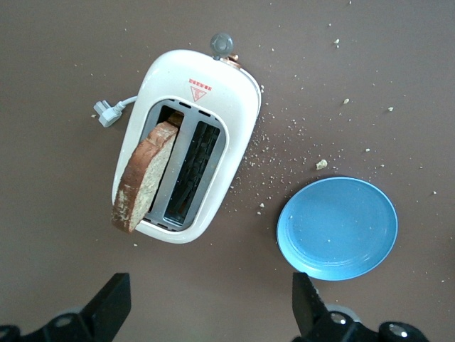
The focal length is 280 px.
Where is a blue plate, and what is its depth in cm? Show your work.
Location: (337, 231)
Endpoints: (277, 228), (397, 228)
Span in the image = 397 - 277 = 120 px
Actual span ~ 19.5 cm
Depth = focal length * actual span / span in the image = 280 * 19.5 / 120 = 45.5 cm
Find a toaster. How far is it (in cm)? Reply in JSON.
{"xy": [210, 90], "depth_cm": 27.5}
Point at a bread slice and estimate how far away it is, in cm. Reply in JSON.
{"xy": [144, 170], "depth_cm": 23.7}
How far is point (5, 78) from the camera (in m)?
0.455
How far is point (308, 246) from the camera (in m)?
0.498
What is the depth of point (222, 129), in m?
0.290
